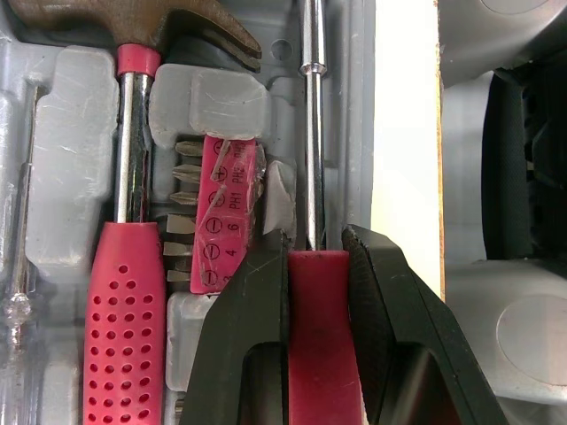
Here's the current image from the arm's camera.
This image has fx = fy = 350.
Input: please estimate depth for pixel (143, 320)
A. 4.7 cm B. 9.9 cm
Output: B
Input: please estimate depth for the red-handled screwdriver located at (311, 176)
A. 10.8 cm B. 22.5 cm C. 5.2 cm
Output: A
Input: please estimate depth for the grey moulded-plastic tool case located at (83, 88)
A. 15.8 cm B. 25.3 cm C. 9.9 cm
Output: C
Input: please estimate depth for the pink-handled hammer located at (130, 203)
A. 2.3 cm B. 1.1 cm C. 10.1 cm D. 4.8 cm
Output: C
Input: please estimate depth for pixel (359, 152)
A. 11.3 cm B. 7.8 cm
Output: A
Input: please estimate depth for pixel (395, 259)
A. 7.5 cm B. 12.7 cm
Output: A
